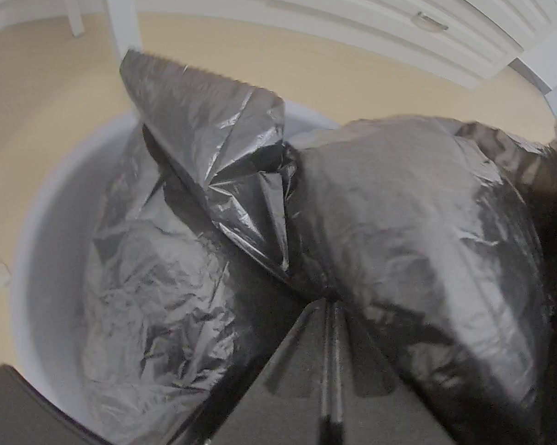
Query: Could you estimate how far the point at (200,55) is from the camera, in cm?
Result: Approx. 40.2 cm
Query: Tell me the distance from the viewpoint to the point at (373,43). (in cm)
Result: Approx. 48.9 cm
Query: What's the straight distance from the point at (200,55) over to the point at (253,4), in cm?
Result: Approx. 17.9 cm
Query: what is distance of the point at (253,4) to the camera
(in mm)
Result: Approx. 403 mm
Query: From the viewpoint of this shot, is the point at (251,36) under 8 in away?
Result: No
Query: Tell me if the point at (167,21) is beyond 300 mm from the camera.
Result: Yes
